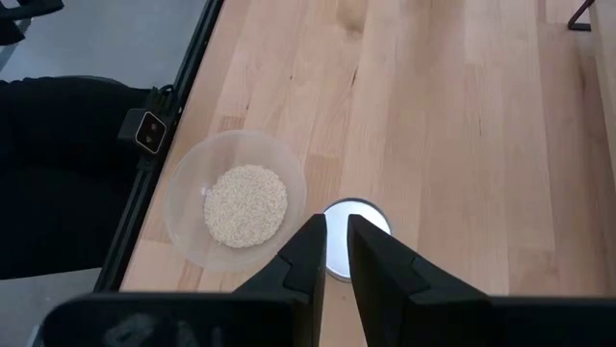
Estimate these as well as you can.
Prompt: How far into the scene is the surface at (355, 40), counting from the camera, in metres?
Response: 0.451 metres

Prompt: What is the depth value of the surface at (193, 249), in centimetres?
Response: 32.5 centimetres

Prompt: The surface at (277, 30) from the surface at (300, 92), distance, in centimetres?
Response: 12.0 centimetres

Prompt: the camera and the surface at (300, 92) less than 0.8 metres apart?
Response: yes

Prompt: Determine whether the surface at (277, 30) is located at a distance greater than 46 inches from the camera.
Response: no

